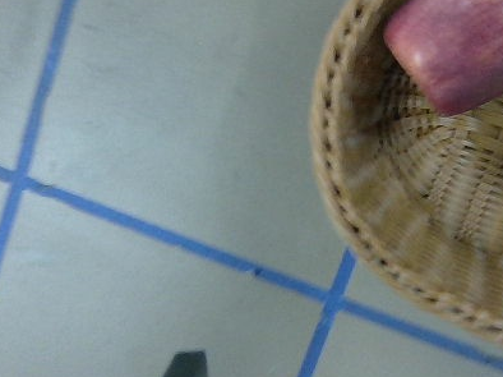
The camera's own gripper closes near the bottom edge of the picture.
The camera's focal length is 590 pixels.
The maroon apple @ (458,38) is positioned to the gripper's right.
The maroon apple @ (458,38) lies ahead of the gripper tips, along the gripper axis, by 0.155 m.
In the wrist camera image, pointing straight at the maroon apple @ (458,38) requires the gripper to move up.
